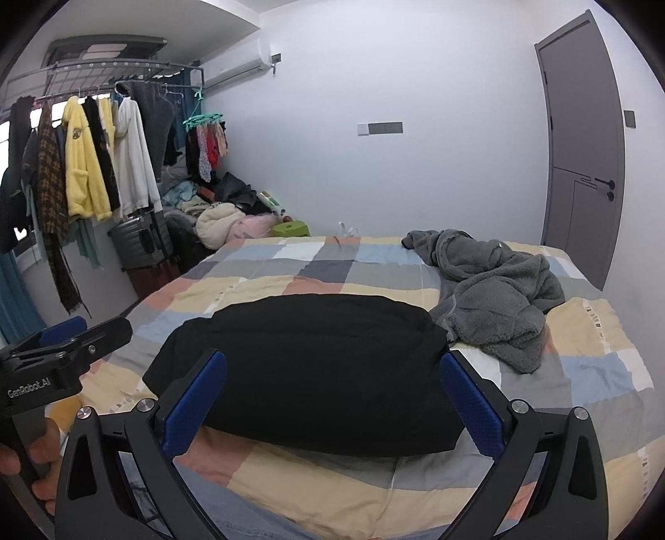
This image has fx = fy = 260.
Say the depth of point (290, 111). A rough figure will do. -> 172 cm
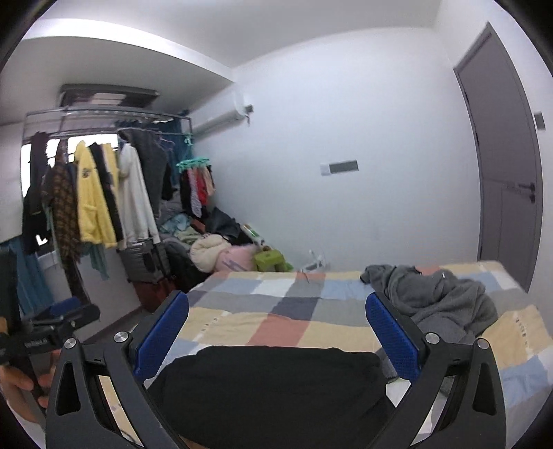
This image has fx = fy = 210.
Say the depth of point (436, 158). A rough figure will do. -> 135 cm
